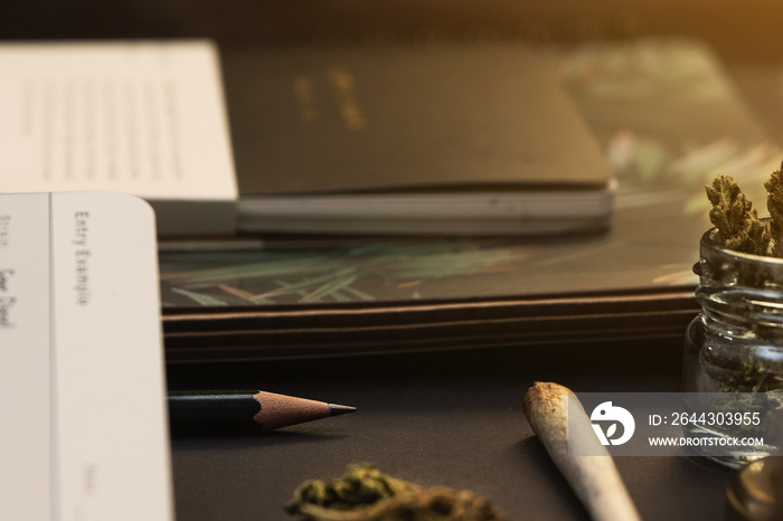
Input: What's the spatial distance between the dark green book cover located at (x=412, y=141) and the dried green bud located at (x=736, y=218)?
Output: 12.5 centimeters
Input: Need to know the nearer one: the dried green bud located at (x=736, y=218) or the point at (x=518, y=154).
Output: the dried green bud located at (x=736, y=218)
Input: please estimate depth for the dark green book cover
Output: 38.1 centimeters
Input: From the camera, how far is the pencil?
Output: 29.1 centimeters
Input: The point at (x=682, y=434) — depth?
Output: 29.6 centimeters
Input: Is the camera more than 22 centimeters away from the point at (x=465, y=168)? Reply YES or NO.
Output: YES
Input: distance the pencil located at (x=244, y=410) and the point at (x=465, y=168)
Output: 10.6 centimeters
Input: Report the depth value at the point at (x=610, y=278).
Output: 32.8 centimeters
